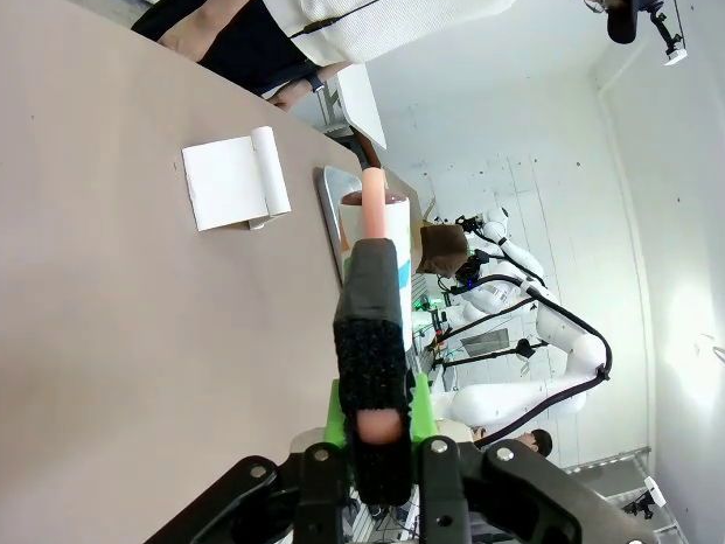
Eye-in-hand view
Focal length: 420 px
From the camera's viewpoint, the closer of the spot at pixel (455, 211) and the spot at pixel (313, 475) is the spot at pixel (313, 475).
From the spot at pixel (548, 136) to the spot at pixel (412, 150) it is 5 ft.
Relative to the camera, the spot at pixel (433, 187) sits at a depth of 14 ft.
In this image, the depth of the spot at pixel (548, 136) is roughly 13 ft.
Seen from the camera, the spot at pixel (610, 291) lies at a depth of 12 ft.
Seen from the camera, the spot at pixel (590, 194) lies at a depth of 13 ft.
